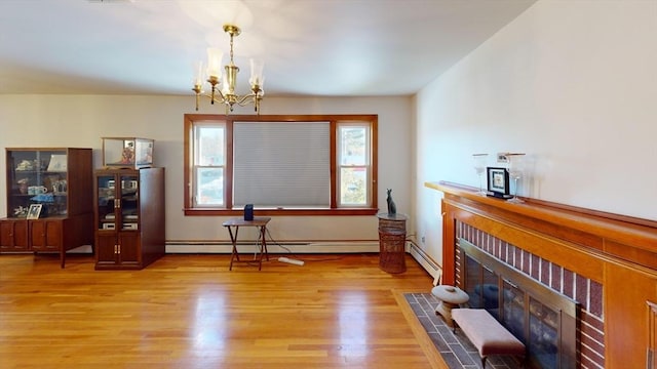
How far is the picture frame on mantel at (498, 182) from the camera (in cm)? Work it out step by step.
Endpoints: (498, 167), (498, 198)
Real span ≈ 21.9 cm
Span in pixels = 198 − 167 = 31 px
Focal length ≈ 320 px
Depth = focal length × real span / span in pixels = 320 × 21.9 / 31 = 226.1 cm
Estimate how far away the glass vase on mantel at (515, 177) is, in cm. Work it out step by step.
Endpoints: (516, 153), (512, 201)
Real span ≈ 33.3 cm
Span in pixels = √((516 − 512)² + (201 − 153)²) = 48 px
Depth = focal length × real span / span in pixels = 320 × 33.3 / 48 = 222.0 cm
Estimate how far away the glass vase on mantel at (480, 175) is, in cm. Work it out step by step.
Endpoints: (480, 153), (480, 192)
Real span ≈ 32.9 cm
Span in pixels = 192 − 153 = 39 px
Depth = focal length × real span / span in pixels = 320 × 32.9 / 39 = 269.9 cm
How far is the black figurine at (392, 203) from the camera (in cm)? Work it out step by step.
Endpoints: (389, 188), (392, 216)
Real span ≈ 37.3 cm
Span in pixels = √((392 − 389)² + (216 − 188)²) = 28 px
Depth = focal length × real span / span in pixels = 320 × 37.3 / 28 = 426.3 cm
